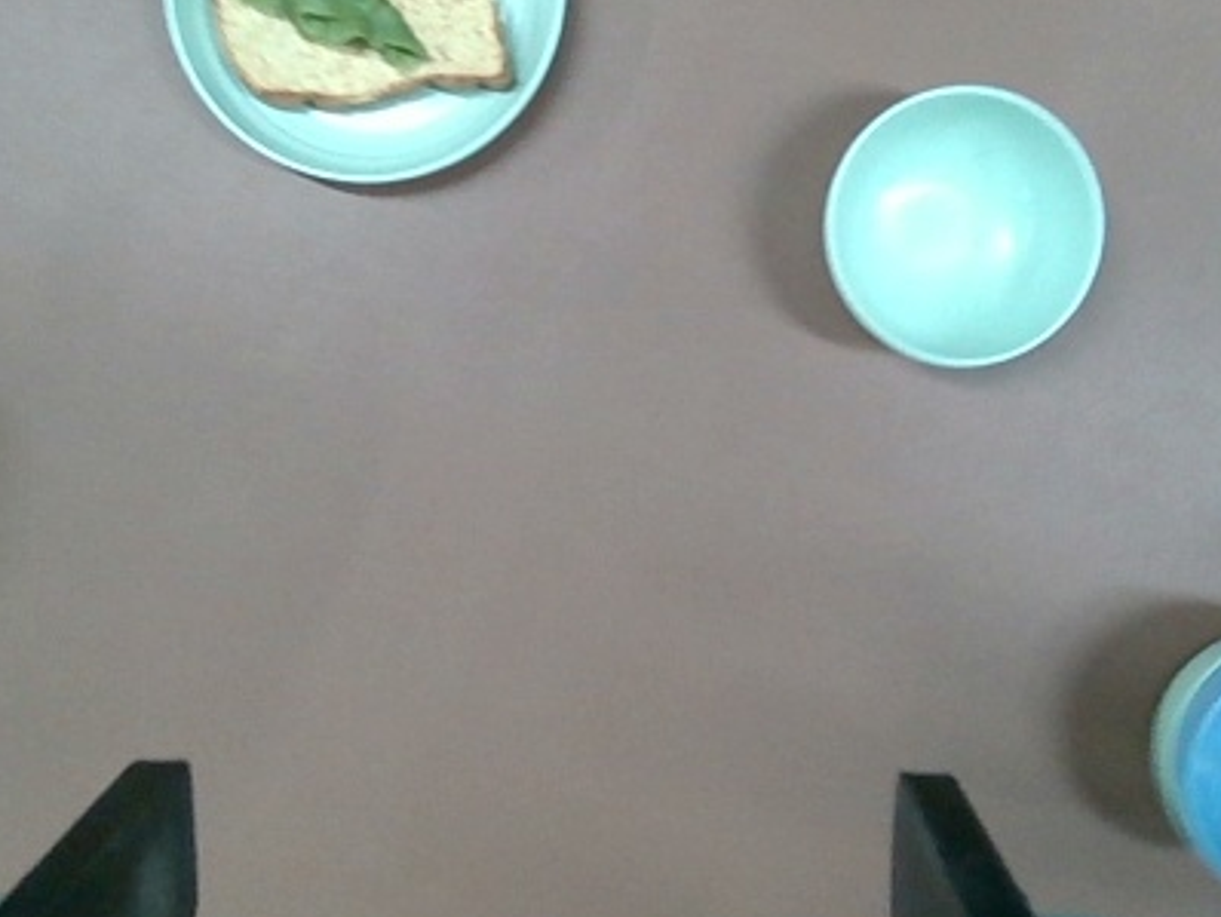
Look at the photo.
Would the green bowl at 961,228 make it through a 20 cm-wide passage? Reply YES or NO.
YES
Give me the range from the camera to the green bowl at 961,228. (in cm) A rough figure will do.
62
